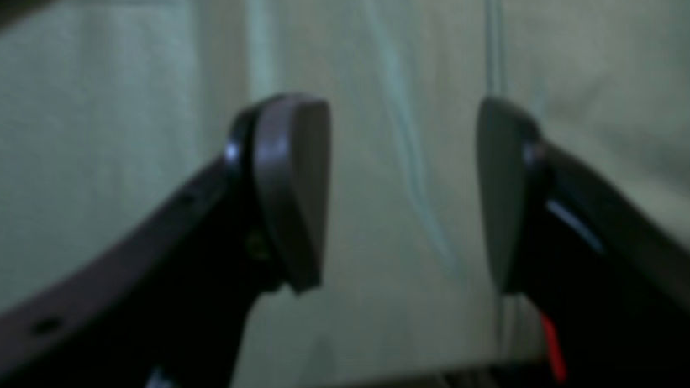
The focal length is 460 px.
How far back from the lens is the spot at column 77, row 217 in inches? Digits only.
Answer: 8.4
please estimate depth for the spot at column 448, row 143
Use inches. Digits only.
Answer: 8.8
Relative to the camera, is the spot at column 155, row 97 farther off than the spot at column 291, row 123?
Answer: yep
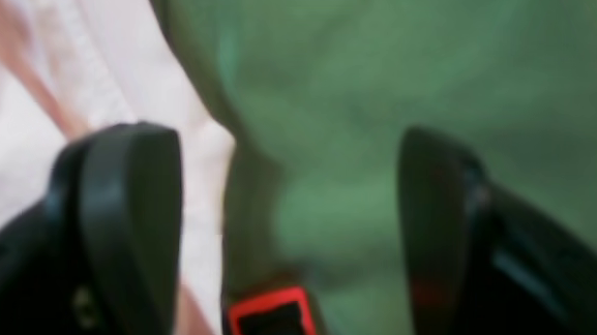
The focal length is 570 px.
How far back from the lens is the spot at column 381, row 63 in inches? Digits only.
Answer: 8.3
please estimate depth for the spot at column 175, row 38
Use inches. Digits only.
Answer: 7.9
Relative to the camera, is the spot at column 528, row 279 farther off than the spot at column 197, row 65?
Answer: nope
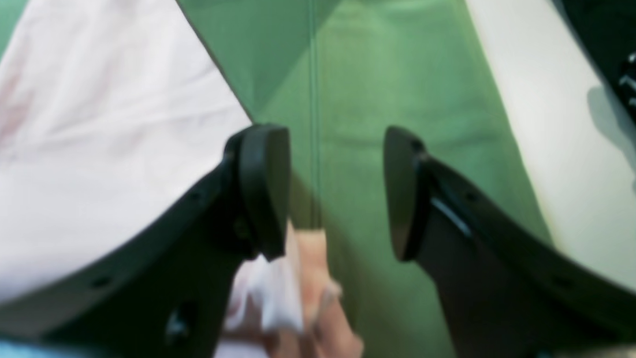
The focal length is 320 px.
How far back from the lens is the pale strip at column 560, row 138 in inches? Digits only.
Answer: 10.8
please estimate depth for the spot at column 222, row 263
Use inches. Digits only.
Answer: 3.4
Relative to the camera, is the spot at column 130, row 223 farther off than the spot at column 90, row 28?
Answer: nope
